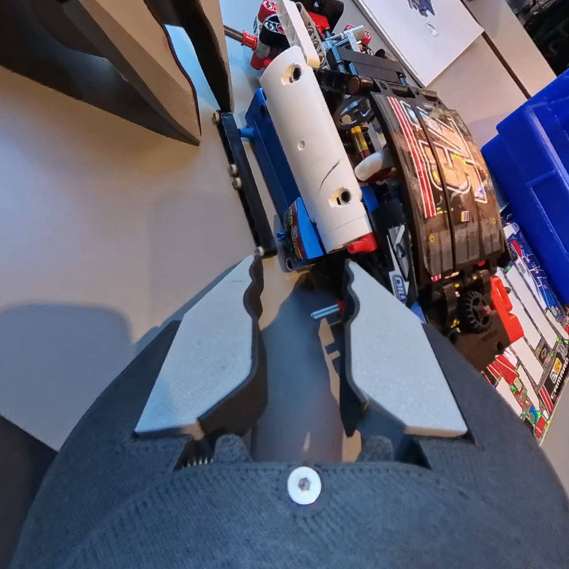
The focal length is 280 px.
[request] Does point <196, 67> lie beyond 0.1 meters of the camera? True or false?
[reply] True
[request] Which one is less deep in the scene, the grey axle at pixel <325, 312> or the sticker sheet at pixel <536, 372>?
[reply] The grey axle
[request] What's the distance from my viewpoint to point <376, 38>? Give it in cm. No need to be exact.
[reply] 26 centimeters
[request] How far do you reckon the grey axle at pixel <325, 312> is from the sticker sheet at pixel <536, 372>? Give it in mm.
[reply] 220 millimeters
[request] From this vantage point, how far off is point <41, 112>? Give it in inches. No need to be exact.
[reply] 5 inches
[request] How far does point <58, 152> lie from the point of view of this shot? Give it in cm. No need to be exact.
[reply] 13 centimeters
